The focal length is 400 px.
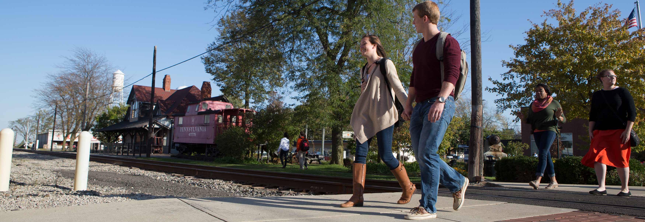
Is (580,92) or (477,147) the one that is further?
(580,92)

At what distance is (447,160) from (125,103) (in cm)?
4171

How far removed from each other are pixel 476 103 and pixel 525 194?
118 inches

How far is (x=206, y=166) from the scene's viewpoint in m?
15.1

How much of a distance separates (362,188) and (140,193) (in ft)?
17.8

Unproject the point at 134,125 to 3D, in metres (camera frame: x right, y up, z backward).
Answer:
(-17.69, -1.33, -37.78)

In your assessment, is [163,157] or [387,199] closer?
[387,199]

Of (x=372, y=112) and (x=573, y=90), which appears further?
(x=573, y=90)

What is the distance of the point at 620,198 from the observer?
488cm

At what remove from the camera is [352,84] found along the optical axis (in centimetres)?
1753

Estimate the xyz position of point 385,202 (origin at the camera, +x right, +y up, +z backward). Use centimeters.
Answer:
(68, -99, -435)

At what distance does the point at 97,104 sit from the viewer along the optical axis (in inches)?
1855

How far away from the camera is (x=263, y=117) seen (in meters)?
23.2

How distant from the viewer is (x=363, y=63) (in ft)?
55.9

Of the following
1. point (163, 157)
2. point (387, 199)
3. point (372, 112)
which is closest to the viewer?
point (372, 112)

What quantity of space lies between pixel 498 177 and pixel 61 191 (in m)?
9.39

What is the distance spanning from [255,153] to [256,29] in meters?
10.4

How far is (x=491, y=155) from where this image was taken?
2202 cm

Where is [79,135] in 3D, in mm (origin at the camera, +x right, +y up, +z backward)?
(-4181, -425, -6918)

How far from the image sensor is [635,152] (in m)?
25.0

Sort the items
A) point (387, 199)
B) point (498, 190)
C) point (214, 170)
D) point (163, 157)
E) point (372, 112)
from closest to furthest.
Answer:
point (372, 112) < point (387, 199) < point (498, 190) < point (214, 170) < point (163, 157)

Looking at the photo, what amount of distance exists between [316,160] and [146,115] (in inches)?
1128

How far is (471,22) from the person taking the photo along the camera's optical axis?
28.2 feet
